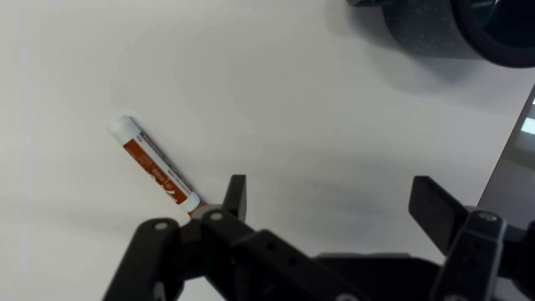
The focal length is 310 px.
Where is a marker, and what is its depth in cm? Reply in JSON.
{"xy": [156, 164], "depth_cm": 24.9}
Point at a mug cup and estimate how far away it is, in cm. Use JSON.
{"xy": [434, 31], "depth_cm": 17.8}
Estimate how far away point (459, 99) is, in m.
0.26
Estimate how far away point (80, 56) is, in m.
0.23
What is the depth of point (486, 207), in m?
0.30
